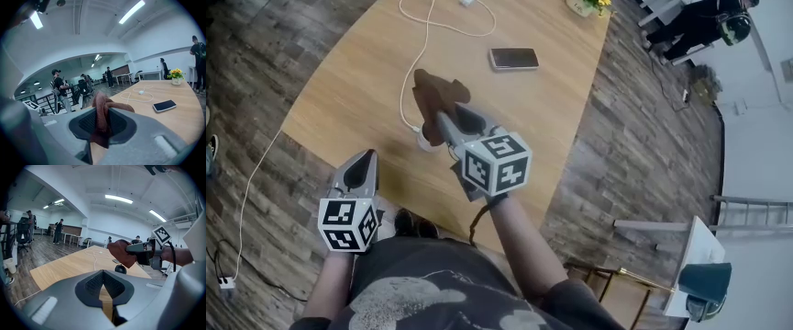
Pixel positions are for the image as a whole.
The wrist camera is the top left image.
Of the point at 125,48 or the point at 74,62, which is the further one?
the point at 74,62

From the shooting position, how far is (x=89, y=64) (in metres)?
5.198

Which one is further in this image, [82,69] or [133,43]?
[82,69]

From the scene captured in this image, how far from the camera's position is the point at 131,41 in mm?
2196

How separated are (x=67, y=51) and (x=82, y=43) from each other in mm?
748

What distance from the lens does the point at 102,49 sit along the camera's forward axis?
6.868 feet

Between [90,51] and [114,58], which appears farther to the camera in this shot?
[114,58]

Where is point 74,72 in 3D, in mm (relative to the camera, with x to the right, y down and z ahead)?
(-3155, -1108, 4775)

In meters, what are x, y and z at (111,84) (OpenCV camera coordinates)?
(0.624, 0.090, 3.910)

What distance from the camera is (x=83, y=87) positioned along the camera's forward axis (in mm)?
2519

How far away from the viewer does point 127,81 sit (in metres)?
3.773

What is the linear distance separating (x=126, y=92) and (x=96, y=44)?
245.6 cm

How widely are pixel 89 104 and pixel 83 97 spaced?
3.971 ft

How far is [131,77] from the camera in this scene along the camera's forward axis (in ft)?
10.087

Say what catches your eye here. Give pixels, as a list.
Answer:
- cloth (102,119)

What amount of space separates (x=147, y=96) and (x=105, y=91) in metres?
2.911

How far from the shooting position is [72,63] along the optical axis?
4.611 metres

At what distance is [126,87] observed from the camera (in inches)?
109.77
